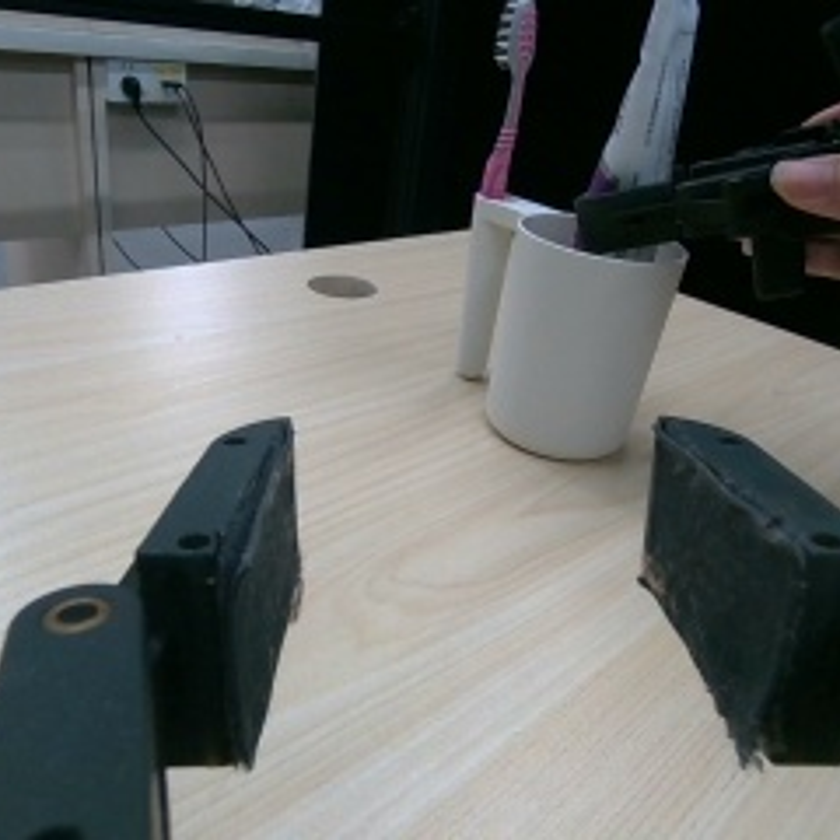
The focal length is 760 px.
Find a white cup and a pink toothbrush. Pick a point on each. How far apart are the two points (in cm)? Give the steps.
White cup: pixel (586, 302), depth ≈ 30.8 cm
Pink toothbrush: pixel (498, 166), depth ≈ 36.5 cm
Difference across the image ≈ 8.0 cm
Depth difference = 36.5 − 30.8 = 5.7 cm
Straight-line distance = √(difference across the image² + depth difference²) = √(8.0² + 5.7²) = 9.8 cm
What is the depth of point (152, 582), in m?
0.07
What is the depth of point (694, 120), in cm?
110.4
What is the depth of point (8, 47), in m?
1.29
